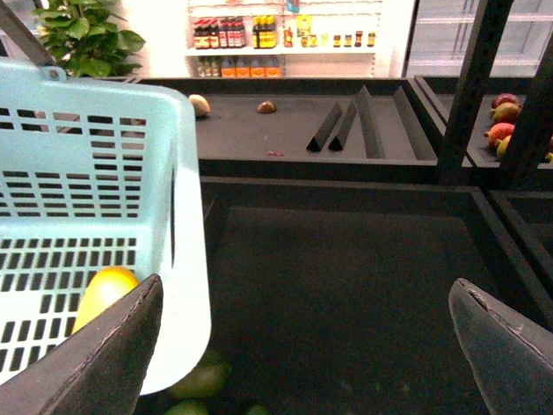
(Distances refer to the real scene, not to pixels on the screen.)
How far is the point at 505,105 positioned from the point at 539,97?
534mm

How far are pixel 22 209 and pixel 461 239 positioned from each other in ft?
2.482

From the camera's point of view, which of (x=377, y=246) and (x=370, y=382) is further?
(x=377, y=246)

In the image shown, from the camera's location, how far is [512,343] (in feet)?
0.247

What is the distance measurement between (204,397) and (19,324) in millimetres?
247

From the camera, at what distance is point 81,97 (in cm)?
31.6

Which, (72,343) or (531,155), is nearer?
(72,343)

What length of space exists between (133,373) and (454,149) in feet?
2.600

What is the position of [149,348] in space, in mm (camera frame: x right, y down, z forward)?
(-33, 37, 90)

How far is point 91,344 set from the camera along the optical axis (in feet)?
0.229

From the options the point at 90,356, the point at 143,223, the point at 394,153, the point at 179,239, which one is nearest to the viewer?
the point at 90,356

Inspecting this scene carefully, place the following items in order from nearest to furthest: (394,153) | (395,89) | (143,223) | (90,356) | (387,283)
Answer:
1. (90,356)
2. (143,223)
3. (387,283)
4. (394,153)
5. (395,89)

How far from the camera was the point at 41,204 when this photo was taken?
38.2 centimetres

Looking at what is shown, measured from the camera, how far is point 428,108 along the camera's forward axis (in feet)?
3.639

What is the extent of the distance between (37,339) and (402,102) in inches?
51.68

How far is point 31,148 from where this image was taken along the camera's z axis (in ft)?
1.105

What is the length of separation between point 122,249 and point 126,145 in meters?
0.121

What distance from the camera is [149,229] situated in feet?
1.373

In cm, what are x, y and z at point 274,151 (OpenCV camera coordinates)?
(-0.6, -17.0, 106.9)

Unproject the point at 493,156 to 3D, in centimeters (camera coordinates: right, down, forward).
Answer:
(61.4, -14.3, 98.2)

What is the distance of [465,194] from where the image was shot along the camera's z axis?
0.757 m

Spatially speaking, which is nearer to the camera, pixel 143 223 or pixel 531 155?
pixel 143 223

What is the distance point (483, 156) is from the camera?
98.4 centimetres
